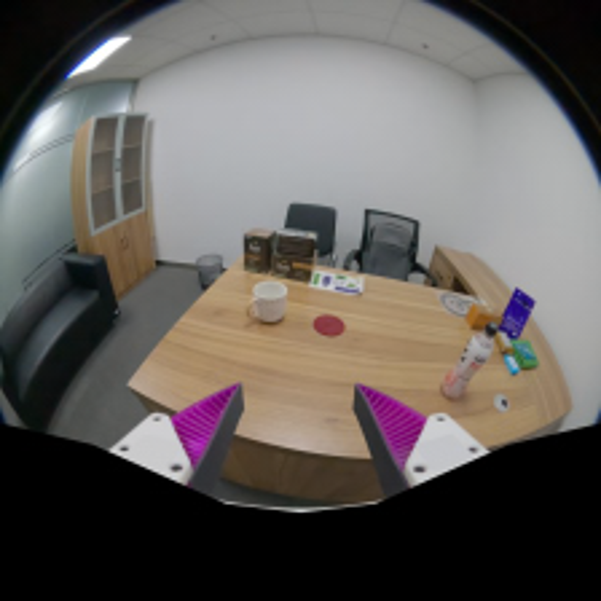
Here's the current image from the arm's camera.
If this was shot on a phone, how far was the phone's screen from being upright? About 33°
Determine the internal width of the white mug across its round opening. About 8.6 centimeters
